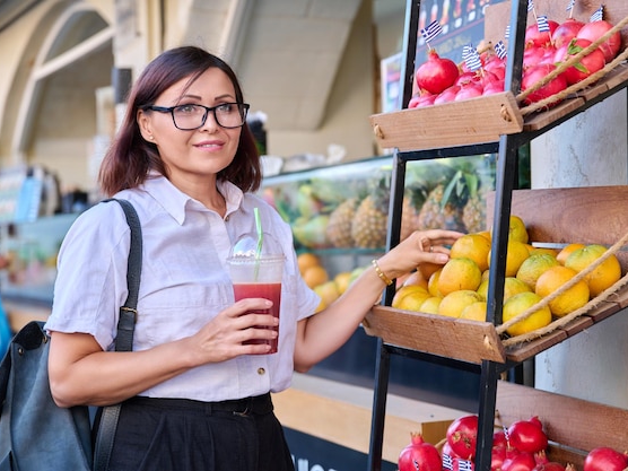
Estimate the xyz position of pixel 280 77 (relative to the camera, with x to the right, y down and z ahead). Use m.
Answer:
(-0.25, -1.18, 7.09)

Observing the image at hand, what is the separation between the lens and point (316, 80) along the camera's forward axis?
23.9ft

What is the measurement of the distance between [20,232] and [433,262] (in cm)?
611

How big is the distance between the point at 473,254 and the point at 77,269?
3.07 ft

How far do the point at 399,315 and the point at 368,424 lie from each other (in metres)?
1.15

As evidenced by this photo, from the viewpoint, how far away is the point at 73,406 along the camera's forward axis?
2.12 m

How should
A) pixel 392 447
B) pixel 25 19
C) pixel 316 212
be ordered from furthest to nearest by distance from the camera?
pixel 25 19 > pixel 316 212 > pixel 392 447

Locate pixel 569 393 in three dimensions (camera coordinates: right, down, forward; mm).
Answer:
(792, 490, 2949)

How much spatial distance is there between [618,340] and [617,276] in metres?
0.61

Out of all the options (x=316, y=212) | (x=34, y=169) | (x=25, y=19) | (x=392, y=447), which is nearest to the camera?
(x=392, y=447)

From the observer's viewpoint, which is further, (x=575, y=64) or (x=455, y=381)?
(x=455, y=381)

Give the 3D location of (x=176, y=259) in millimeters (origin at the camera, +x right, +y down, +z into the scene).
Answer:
(-313, 54, 2160)

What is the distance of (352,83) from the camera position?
25.6 ft

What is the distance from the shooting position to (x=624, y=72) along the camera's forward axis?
221cm

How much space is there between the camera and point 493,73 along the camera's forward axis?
223 cm

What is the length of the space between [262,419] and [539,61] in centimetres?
107

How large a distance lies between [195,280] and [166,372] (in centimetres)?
23

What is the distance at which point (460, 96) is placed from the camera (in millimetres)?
2208

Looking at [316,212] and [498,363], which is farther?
[316,212]

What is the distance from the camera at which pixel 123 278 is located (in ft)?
6.80

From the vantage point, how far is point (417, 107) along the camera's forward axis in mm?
2230

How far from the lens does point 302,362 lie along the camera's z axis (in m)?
2.52
